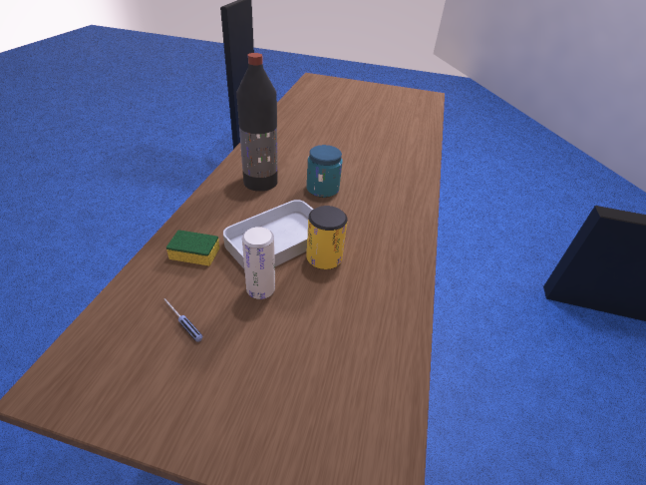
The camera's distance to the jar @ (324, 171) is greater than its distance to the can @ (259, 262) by 263mm.
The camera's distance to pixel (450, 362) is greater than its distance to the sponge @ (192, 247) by 973mm.
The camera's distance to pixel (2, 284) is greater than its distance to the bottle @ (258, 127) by 1017mm.
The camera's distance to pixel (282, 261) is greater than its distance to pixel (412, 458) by 255mm.
